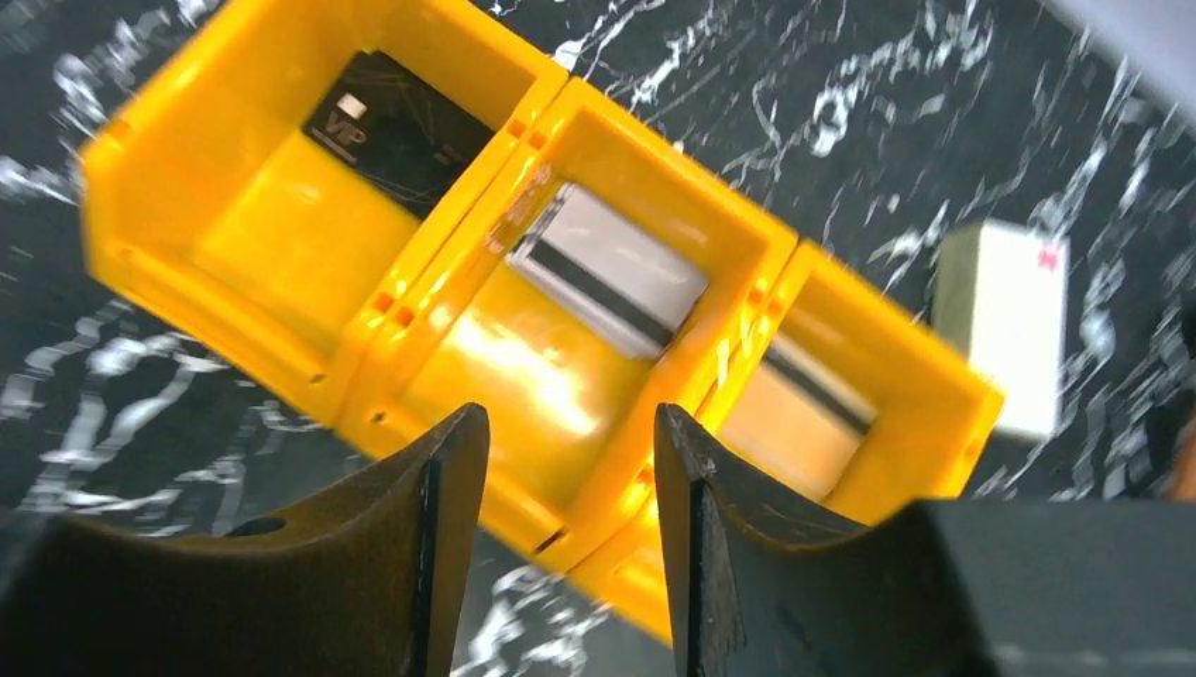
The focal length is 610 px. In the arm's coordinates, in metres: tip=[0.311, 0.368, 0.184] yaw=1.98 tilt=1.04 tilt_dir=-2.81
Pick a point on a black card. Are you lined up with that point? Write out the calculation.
Black card: at (392, 127)
Going straight down, the gripper lands at: (533, 430)
Error right in the image: about -0.073 m
Error up in the image: about 0.153 m
Image right, in the arm's axes = (cos(yaw), sin(yaw)) = (cos(1.98), sin(1.98)) = (-0.398, 0.917)
Image up, in the arm's axes = (-sin(yaw), cos(yaw)) = (-0.917, -0.398)
Move = error right * image right + error up * image up = -0.073 * (-0.398, 0.917) + 0.153 * (-0.917, -0.398) = (-0.111, -0.128) m
New position = tip + move = (0.311, 0.368) + (-0.111, -0.128) = (0.200, 0.240) m
Distance to move = sqrt((-0.111)^2 + (-0.128)^2) = 0.169 m
Lined up (within 0.02 m)? 0.169 >= 0.02, so no
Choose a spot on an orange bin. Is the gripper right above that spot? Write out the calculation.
Orange bin: at (247, 239)
Going straight down, the gripper lands at: (533, 430)
Error right in the image: about -0.140 m
Error up in the image: about 0.092 m
Image right, in the arm's axes = (cos(yaw), sin(yaw)) = (cos(1.98), sin(1.98)) = (-0.398, 0.917)
Image up, in the arm's axes = (-sin(yaw), cos(yaw)) = (-0.917, -0.398)
Move = error right * image right + error up * image up = -0.140 * (-0.398, 0.917) + 0.092 * (-0.917, -0.398) = (-0.029, -0.165) m
New position = tip + move = (0.311, 0.368) + (-0.029, -0.165) = (0.282, 0.203) m
Distance to move = sqrt((-0.029)^2 + (-0.165)^2) = 0.168 m
Lined up (within 0.02 m)? 0.168 >= 0.02, so no
